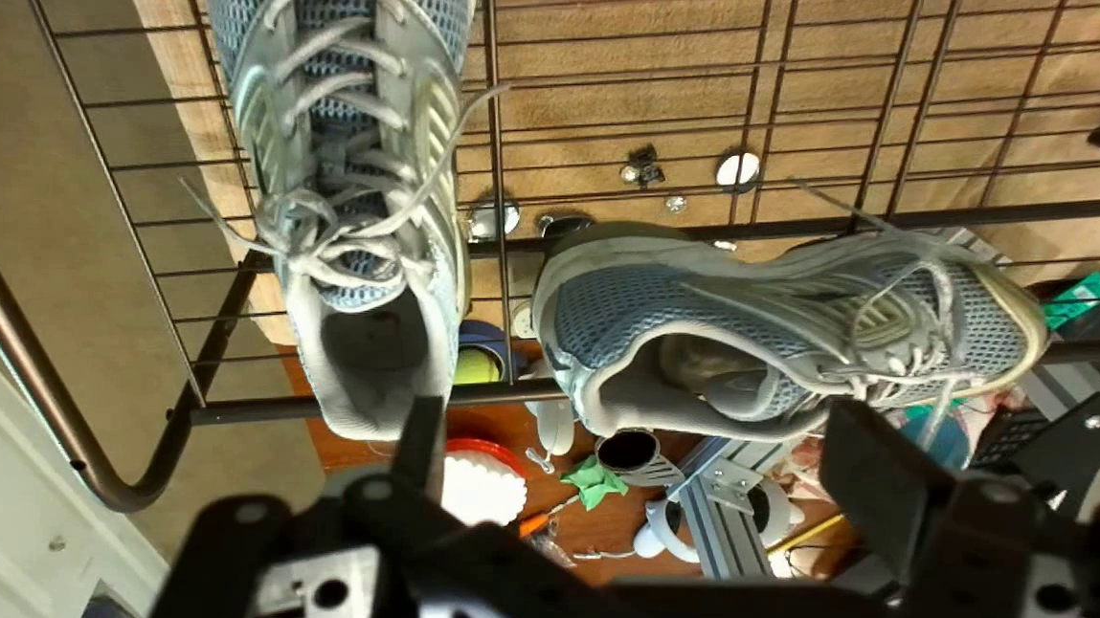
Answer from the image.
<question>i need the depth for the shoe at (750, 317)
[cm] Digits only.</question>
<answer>30.7</answer>
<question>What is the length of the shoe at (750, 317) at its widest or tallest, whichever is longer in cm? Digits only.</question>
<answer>25.3</answer>
